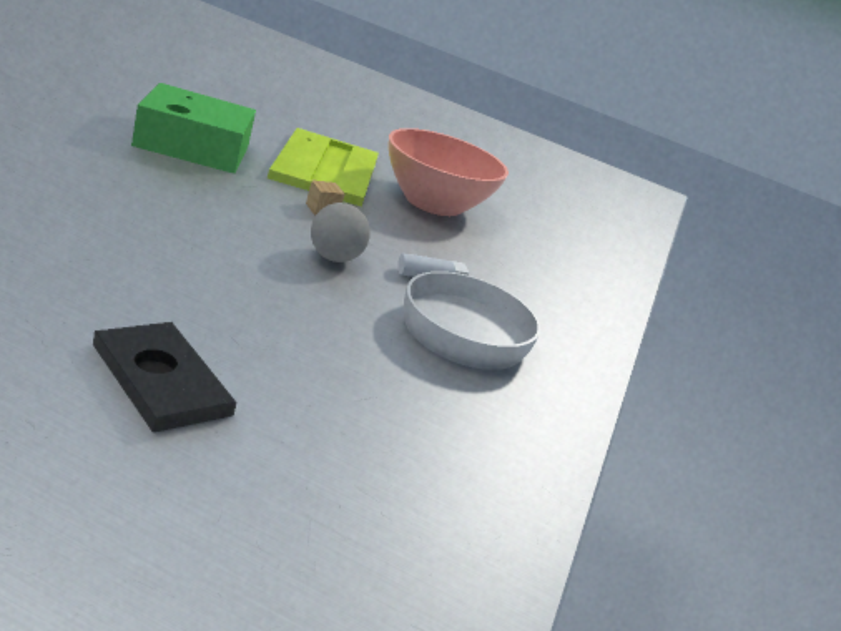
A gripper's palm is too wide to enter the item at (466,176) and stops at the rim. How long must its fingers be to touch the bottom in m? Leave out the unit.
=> 0.047
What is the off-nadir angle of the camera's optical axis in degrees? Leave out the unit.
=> 63
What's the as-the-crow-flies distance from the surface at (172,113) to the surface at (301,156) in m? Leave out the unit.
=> 0.124
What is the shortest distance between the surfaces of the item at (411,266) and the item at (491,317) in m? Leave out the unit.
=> 0.020
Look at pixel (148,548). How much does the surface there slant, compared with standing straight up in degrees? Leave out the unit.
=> 90
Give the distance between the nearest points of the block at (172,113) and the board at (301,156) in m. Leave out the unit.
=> 0.026
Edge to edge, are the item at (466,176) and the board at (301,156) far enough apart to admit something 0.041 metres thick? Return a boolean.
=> false
